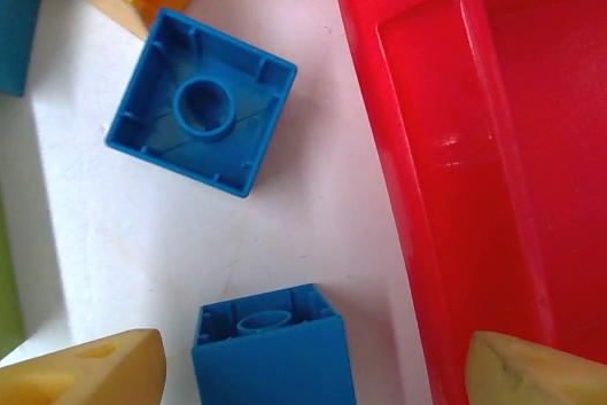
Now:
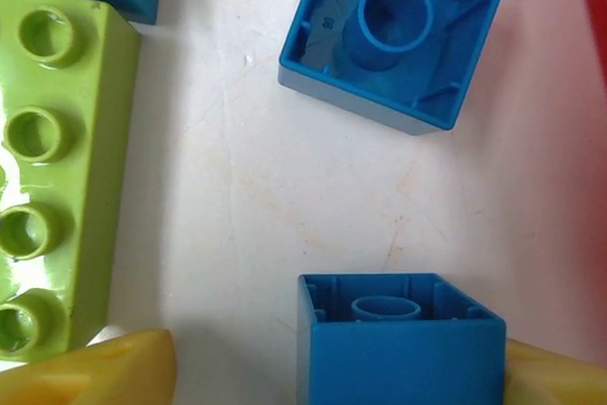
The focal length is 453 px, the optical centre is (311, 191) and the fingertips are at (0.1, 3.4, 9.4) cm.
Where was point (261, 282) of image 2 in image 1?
[113, 316]
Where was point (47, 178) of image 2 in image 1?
out of view
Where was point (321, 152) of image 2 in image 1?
[167, 206]
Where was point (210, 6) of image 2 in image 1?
[73, 82]
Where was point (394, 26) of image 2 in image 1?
[218, 110]
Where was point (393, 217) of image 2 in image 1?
[228, 260]
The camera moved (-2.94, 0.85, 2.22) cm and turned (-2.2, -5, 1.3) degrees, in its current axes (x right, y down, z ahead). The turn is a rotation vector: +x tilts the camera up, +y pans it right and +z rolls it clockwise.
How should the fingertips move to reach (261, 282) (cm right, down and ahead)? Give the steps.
Match in image 1: (113, 316)
Lens distortion: small
Corrected for the turn = (113, 316) rotated by (2.2, 5, -1.3) degrees = (163, 298)
Shift in x = 163 - 261 = -98 px
Pixels from centre = 163 - 311 = -148 px
Depth = (focal length * move right - pixels from centre * move ahead) / shift = (453 * (-2.94) - (-148) * 2.22) / (-98) = (-1331.82 - (-328.56)) / (-98) = -1003.26 / (-98) = 10.2 cm
Right of the camera = (x - centre x) * depth / focal length = (261 - 311) * 10.2 / 453 = -1.1 cm
Down from the camera = (y - centre y) * depth / focal length = (282 - 191) * 10.2 / 453 = 2.0 cm
From the fingertips = (right, down, depth) - fingertips = (-1.1, 2.0, 10.2) - (0.1, 3.4, 9.4) = (-1.2, -1.4, 0.8) cm
Would closing now pinch that exact spot? maybe
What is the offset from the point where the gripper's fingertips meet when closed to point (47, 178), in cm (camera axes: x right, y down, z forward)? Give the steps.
Match in image 1: out of view, so can't triangulate
Depth by eye ~ 7.6 cm
Right of the camera = (x - centre x) * depth / focal length = (47 - 311) * 7.6 / 453 = -4.4 cm
Down from the camera = (y - centre y) * depth / focal length = (178 - 191) * 7.6 / 453 = -0.2 cm
From the fingertips = (right, down, depth) - fingertips = (-4.4, -0.2, 7.6) - (0.1, 3.4, 9.4) = (-4.5, -3.6, -1.8) cm
Would closing now pinch that exact spot? no
